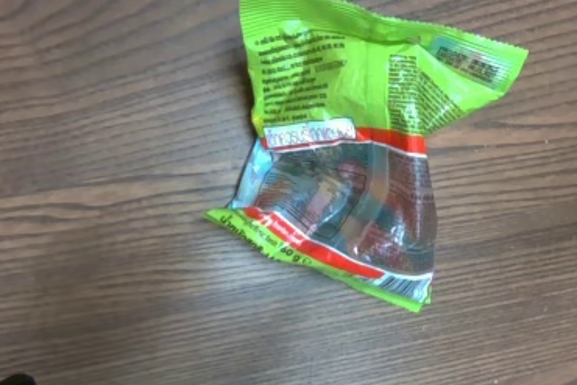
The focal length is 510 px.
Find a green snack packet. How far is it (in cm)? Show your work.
Position in the image: (367, 78)
Edges: (294, 262), (386, 17)
Apparent size = √((386 - 294)² + (262 - 17)²) = 262 px
Real size ≈ 12.8 cm
Depth = focal length × real size / apparent size = 510 × 12.8 / 262 = 24.9 cm
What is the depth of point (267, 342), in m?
0.292
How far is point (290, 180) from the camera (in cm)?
27.7
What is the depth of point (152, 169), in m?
0.283
